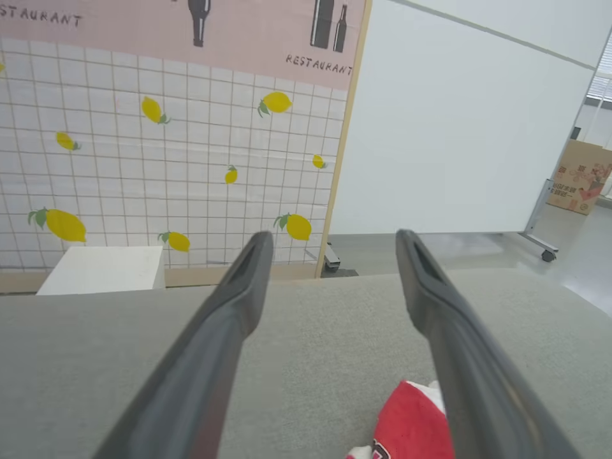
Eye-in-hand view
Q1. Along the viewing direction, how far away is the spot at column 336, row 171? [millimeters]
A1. 882 mm

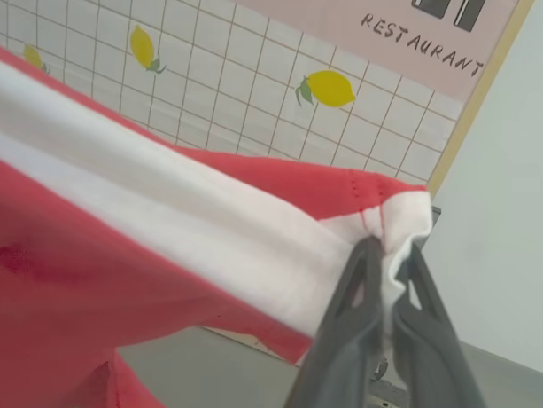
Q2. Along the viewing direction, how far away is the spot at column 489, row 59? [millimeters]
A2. 535 mm

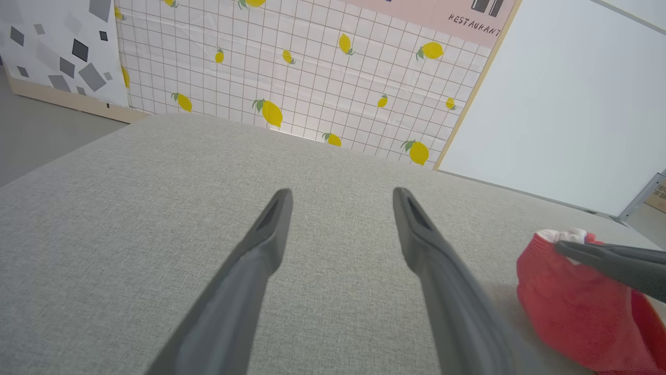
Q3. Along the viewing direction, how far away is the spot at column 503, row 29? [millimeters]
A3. 765 mm

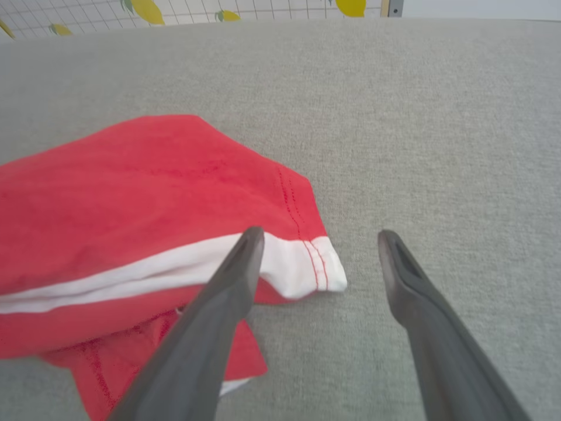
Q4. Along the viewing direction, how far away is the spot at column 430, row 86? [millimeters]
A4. 230 mm

